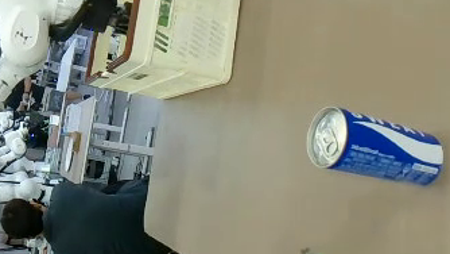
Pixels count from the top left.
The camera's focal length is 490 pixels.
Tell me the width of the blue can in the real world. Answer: ~50 millimeters
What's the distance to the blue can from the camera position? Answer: ~387 millimeters
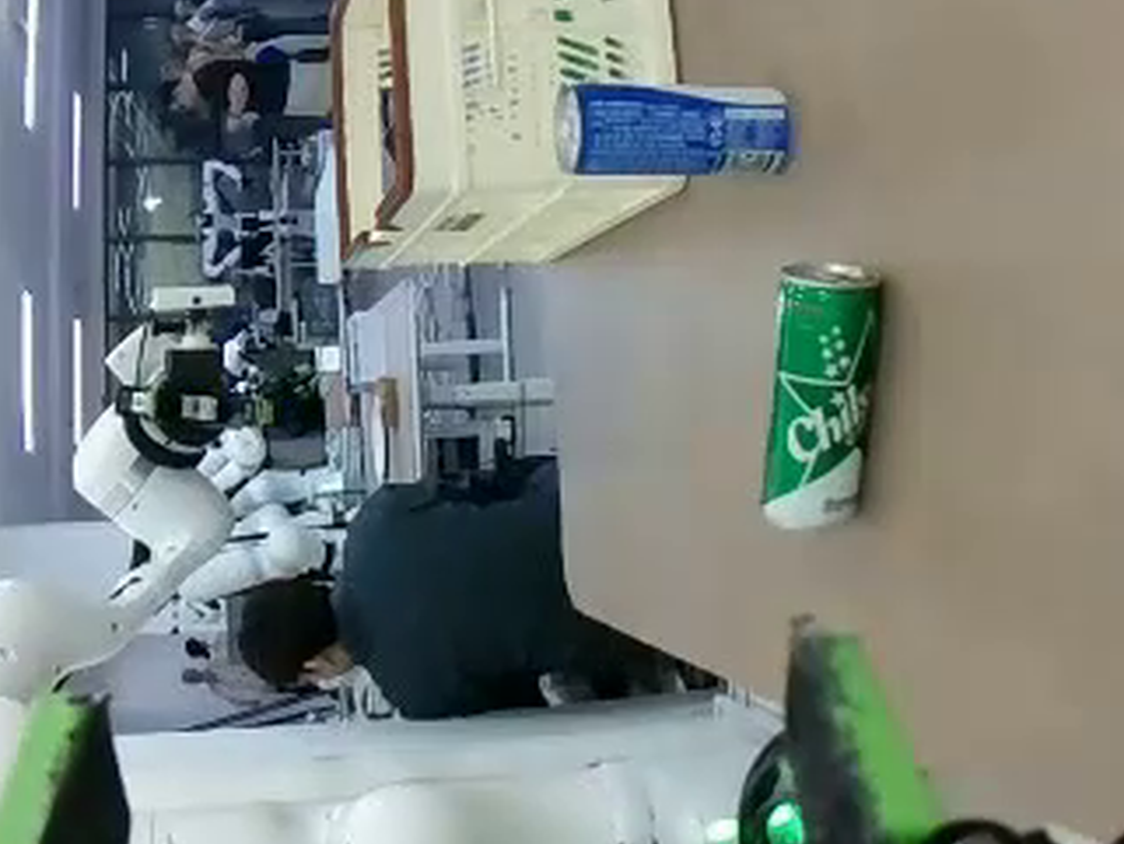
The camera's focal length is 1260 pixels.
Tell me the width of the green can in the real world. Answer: ~53 millimeters
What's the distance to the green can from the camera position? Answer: ~618 millimeters
